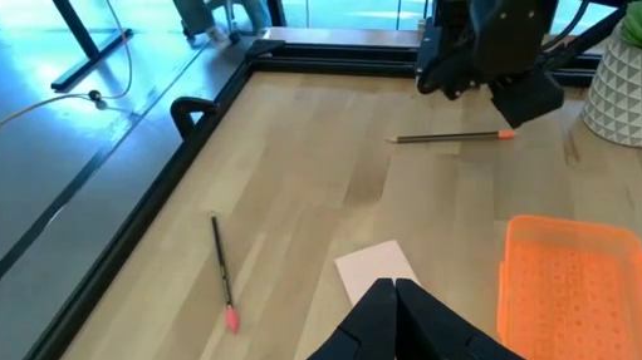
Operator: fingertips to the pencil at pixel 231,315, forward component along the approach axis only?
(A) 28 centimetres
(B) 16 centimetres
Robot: A
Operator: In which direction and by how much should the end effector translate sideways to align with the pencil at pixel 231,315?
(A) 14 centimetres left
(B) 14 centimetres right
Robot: A
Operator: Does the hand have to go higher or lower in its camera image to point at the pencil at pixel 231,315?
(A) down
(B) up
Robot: A
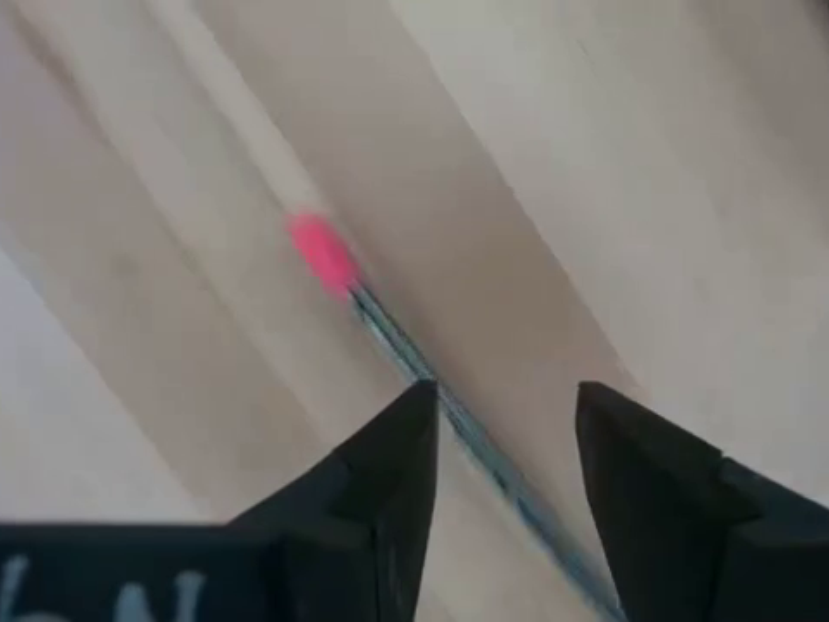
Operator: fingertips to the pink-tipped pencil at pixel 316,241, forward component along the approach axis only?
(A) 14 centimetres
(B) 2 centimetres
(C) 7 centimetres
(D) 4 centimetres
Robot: C
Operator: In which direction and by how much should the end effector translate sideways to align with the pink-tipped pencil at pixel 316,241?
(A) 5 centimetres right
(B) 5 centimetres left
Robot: B
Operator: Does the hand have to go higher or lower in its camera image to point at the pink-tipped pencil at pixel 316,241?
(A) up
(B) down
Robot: A
